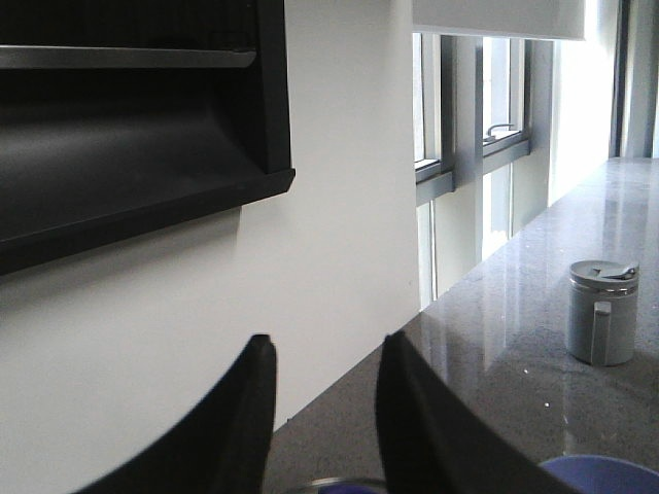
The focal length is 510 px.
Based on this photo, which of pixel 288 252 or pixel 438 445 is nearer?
pixel 438 445

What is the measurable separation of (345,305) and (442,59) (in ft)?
3.439

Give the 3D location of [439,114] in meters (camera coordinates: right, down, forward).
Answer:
(0.326, -0.334, 1.521)

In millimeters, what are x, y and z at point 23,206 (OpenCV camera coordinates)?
(-182, -12, 304)

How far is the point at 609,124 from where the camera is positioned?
2067 mm

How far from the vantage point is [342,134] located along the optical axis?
61.3cm

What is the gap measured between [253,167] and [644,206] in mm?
1260

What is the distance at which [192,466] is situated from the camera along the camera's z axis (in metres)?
0.063

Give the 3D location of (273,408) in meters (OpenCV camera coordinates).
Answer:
(-0.011, 0.036, 0.102)

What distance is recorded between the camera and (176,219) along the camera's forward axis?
0.373m

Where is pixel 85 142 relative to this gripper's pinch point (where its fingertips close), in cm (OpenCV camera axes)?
(-16.1, -8.8, 22.2)

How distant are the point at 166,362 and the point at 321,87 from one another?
330 mm

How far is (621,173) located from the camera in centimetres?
172.5

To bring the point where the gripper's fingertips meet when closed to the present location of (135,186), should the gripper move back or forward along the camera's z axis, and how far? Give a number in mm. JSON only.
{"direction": "forward", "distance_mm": 244}

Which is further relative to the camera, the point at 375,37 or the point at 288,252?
the point at 375,37

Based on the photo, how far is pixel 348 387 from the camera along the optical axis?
2.181ft

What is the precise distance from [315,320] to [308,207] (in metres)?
0.144

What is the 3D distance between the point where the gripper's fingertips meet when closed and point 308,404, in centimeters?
55.6

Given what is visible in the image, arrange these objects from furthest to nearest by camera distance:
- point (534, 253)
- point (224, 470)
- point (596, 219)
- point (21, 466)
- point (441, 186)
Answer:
point (441, 186)
point (596, 219)
point (534, 253)
point (21, 466)
point (224, 470)

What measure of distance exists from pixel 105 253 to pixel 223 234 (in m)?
0.117

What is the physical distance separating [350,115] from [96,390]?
402 mm

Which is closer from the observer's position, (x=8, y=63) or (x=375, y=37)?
(x=8, y=63)

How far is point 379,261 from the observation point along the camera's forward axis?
2.379 ft

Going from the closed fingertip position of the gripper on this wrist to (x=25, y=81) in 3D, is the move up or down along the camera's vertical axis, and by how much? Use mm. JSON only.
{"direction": "up", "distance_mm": 120}

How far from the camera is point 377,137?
26.59 inches

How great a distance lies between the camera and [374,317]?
0.737m

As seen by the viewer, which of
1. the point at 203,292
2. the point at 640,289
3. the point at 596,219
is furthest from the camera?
the point at 596,219
